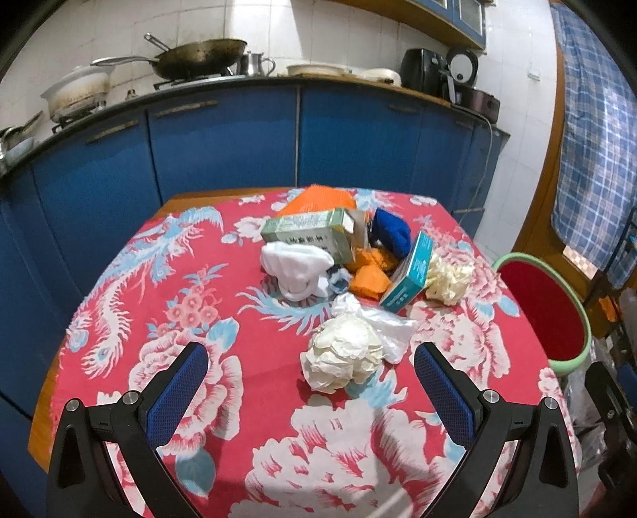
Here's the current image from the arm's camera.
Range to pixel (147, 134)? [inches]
roughly 16.2 in
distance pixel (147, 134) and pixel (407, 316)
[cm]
roughly 63.2 cm
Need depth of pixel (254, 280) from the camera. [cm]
roughly 26.3 cm
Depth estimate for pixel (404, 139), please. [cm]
roughly 72.1 cm
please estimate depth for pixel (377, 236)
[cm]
roughly 26.1 cm
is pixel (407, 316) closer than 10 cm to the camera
no
